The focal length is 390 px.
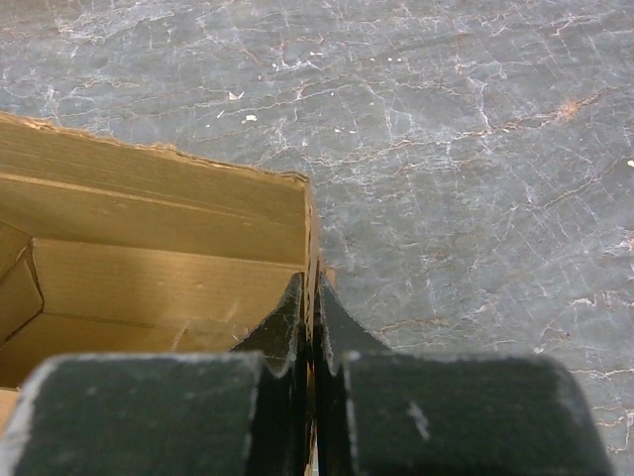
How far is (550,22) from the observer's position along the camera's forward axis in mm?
307

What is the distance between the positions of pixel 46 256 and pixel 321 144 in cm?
18.3

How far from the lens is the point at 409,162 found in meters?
0.267

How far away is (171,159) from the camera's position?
0.425 feet

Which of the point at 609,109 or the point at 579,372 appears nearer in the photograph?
the point at 579,372

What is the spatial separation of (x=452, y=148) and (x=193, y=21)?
0.770 ft

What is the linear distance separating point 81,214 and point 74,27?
237 mm

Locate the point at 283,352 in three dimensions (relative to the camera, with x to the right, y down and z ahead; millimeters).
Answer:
(-6, 23, 79)

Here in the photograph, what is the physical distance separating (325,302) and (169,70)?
0.268 metres

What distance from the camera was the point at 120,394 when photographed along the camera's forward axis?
0.106 feet

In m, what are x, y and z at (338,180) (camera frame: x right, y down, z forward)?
(0.016, -0.039, 0.263)

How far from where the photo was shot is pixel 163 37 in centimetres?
31.4

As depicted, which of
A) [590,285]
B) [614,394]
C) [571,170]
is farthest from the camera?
[571,170]

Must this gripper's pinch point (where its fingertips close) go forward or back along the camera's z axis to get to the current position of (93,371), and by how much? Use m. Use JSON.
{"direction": "back", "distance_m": 0.116}

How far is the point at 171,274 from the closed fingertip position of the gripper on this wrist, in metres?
0.106

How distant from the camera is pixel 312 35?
310 mm

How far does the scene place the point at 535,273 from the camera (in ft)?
0.778

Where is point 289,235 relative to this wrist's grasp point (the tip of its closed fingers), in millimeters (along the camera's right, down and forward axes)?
(-9, -20, 26)

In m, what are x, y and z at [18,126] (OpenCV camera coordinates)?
(-0.095, -0.036, 0.123)

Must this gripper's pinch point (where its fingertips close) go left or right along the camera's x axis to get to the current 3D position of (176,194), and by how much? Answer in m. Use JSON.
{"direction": "left", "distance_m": 0.052}

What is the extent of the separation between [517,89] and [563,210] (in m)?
0.099

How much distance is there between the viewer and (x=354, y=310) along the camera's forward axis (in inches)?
9.17

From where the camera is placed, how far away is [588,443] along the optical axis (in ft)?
0.098

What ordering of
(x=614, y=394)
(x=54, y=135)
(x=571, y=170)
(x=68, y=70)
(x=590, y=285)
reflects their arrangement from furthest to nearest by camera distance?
(x=68, y=70) > (x=571, y=170) > (x=590, y=285) > (x=614, y=394) > (x=54, y=135)

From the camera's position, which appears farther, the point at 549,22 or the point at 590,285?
the point at 549,22

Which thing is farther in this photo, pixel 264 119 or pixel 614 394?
pixel 264 119

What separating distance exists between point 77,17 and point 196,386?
1.323ft
